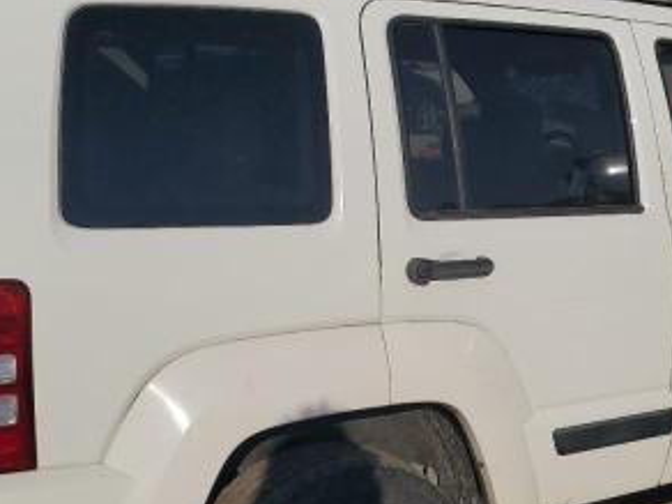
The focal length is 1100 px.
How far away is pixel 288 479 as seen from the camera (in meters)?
2.57

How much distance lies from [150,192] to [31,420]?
21.5 inches

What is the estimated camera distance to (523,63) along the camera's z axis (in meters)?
3.01

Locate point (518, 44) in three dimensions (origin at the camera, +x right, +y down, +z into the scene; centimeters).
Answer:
(50, -56, 300)

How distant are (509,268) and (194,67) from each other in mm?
928

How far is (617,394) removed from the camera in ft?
10.1

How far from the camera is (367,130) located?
269 cm

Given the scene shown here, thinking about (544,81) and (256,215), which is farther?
(544,81)

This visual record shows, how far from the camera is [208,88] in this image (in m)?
2.56

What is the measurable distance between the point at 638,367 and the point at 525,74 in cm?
89

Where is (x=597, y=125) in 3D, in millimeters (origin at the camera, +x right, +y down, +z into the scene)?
(741, -359, 3097)

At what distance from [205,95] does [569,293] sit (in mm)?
1092

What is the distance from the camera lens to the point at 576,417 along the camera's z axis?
2.99m

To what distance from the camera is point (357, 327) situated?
8.64ft

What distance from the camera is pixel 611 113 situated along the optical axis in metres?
3.11

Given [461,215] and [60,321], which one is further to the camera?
[461,215]

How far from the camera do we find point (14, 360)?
2310 millimetres

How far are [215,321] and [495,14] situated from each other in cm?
115

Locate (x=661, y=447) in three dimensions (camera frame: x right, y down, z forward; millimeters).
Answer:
(973, 583, 3186)

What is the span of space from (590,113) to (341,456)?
1.22 meters

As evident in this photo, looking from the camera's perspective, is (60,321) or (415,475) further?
(415,475)
